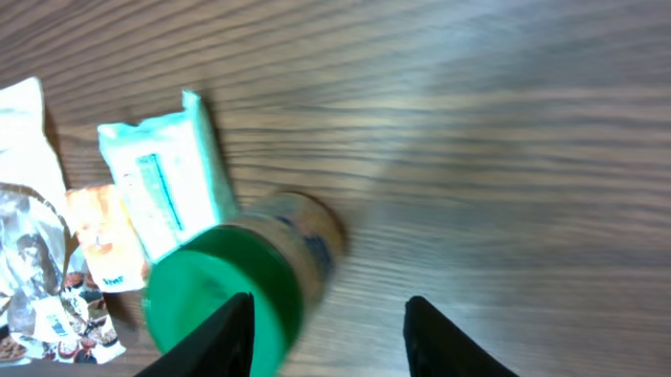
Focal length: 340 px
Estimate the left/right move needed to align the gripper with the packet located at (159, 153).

Left: 3.9 in

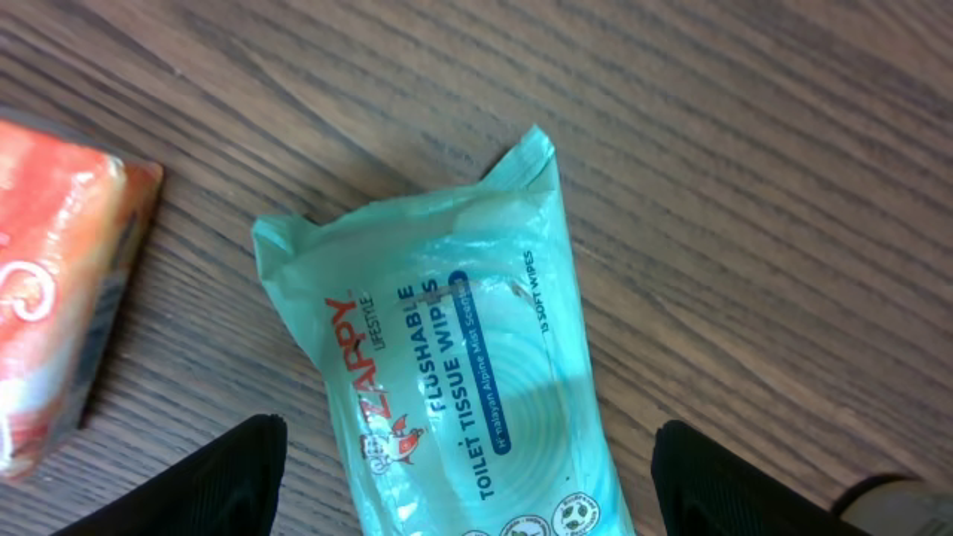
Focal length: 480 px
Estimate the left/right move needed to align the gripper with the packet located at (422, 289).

Left: 0.5 in

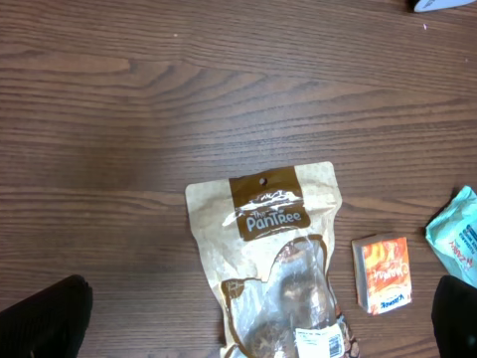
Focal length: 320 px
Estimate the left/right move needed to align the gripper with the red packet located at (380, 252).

Right: 5.0 in

